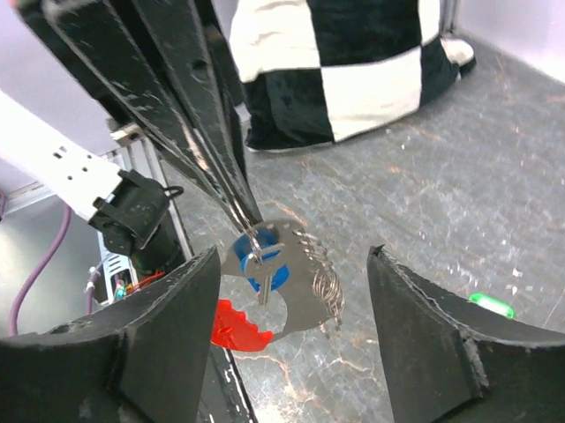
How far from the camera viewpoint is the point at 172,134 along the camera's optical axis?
17.1 centimetres

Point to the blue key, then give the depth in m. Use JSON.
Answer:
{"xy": [261, 262], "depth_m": 0.194}

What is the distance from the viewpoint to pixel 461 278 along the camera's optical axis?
0.46 m

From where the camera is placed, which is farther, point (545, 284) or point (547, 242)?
point (547, 242)

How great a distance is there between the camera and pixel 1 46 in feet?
1.93

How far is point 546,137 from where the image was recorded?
1.908 feet

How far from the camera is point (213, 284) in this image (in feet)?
0.45

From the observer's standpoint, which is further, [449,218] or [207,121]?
[449,218]

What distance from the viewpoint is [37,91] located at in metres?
0.65

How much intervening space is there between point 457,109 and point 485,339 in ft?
2.26

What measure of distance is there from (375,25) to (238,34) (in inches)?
8.18

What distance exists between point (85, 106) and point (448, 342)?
0.77 m

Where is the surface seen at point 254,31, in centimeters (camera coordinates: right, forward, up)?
(-4.1, 57.7, 27.2)

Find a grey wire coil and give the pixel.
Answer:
(327, 284)

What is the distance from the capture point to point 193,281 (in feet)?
0.37

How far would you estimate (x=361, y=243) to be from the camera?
52.1cm

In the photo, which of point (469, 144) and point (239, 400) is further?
point (469, 144)

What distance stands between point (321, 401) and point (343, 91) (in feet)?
1.42

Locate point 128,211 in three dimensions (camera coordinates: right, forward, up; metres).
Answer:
(-0.177, 0.447, -0.001)
